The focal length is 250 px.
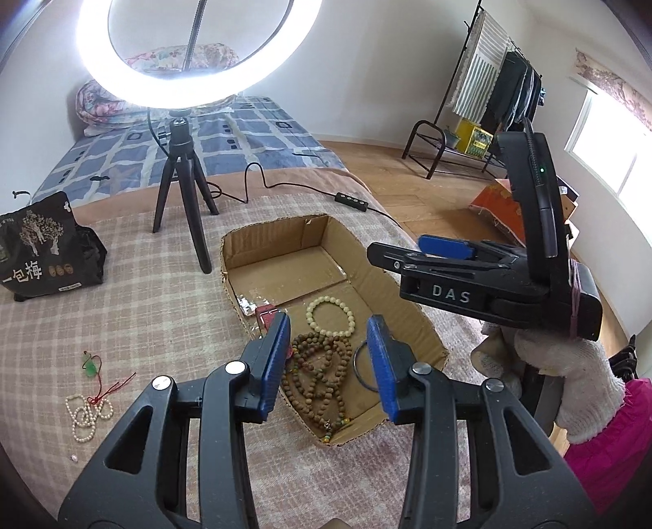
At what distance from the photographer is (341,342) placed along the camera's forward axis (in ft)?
0.928

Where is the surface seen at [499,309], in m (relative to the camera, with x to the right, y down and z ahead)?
(0.085, 0.026, 0.100)

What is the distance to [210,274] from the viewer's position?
318 mm

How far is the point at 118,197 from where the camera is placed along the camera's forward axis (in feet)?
1.217

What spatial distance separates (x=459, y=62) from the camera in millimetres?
1178

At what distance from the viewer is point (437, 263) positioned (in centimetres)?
13.8

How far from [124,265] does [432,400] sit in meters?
0.397

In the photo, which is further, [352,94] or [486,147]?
[486,147]

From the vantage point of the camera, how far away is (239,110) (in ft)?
3.171

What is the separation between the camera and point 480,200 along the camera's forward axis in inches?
55.23

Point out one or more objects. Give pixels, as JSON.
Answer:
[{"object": "ring light tripod", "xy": [192, 207]}, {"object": "brown wooden bead strand", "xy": [318, 372]}, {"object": "black snack bag", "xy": [45, 254]}, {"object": "pearl strand", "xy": [88, 411]}]

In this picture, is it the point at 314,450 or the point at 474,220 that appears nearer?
the point at 314,450

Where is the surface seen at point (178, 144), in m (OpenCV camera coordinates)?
(-0.177, -0.134, 0.241)

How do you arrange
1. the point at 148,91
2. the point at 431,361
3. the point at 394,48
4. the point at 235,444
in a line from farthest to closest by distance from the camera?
the point at 394,48 → the point at 431,361 → the point at 148,91 → the point at 235,444

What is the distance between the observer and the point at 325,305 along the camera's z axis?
31.9 centimetres

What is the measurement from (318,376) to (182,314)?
177mm

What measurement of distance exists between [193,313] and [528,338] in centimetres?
32.0

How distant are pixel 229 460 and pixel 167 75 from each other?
0.298 m
